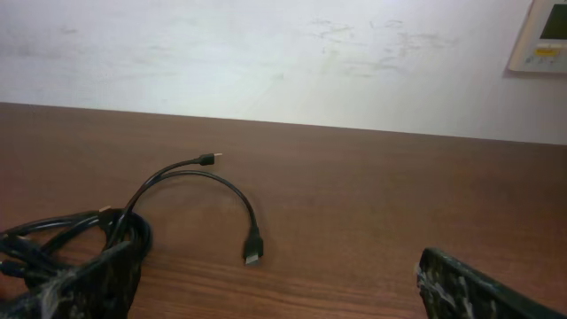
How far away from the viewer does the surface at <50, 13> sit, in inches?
22.9 in
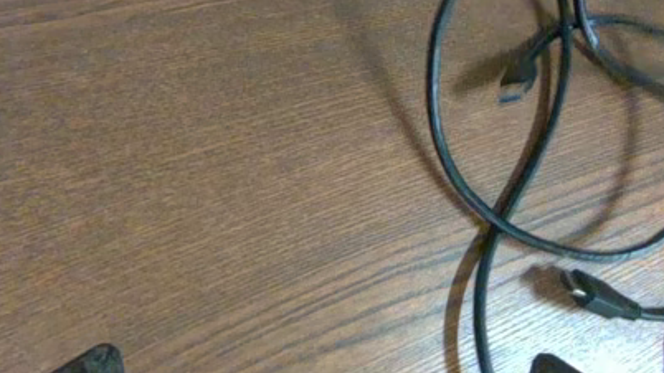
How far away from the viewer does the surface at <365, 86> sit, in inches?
10.1 in
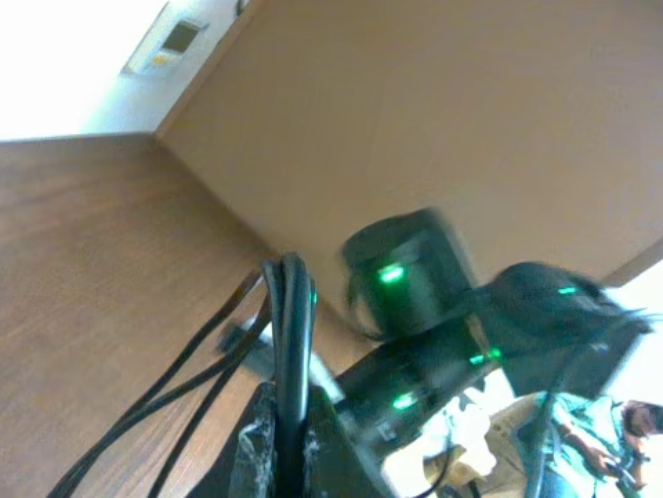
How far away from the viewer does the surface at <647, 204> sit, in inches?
33.2 in
